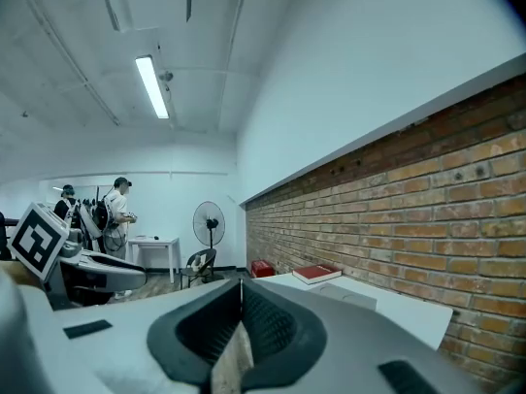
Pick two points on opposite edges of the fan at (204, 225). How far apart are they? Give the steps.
Real size ~ 54.5 cm
Edges: (193, 225), (224, 225)
Size in the image = 224 - 193 = 31 px
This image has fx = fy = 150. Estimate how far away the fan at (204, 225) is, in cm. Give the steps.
Depth = focal length * real size / size in the image = 150 * 54.5 / 31 = 263.7 cm
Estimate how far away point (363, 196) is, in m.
0.608
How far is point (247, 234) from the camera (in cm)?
270.2
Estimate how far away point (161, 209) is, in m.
2.659
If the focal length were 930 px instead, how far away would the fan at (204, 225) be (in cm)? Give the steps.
Depth = focal length * real size / size in the image = 930 * 54.5 / 31 = 1635.0 cm
